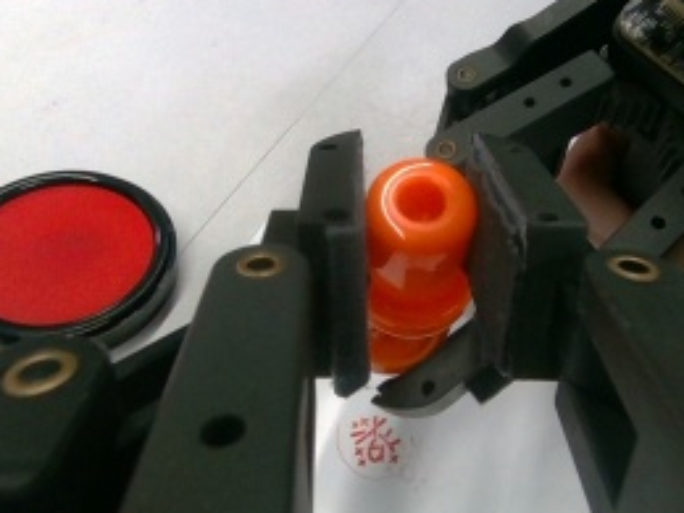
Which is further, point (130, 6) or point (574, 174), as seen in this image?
point (130, 6)

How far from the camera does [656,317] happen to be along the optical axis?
0.06m

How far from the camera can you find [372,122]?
0.874 feet

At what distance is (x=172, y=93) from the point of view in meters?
0.26

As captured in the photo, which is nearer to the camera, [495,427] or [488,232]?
[488,232]

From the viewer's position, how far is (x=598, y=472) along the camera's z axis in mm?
71

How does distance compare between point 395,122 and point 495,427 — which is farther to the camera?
point 395,122

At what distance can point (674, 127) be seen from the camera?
130mm

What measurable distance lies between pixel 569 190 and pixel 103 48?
21.6 centimetres

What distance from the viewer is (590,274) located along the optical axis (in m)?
0.07

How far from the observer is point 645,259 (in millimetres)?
74

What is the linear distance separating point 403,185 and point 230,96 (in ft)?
0.60

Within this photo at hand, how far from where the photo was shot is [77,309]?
0.17m

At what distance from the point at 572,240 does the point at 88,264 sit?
6.07 inches

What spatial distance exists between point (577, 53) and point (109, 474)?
14.1cm

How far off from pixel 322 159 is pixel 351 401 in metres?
0.11

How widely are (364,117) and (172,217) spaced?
104 mm

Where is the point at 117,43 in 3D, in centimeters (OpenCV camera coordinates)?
(-10.5, -10.0, 27.0)

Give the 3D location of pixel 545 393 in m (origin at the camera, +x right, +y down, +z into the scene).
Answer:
(0.071, 0.047, 0.195)

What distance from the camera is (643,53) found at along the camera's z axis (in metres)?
0.13

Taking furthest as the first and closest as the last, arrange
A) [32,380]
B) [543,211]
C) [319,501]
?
[319,501], [543,211], [32,380]

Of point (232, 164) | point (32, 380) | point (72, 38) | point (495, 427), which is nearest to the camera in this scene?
point (32, 380)

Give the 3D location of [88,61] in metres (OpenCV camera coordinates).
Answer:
(-0.114, -0.088, 0.260)
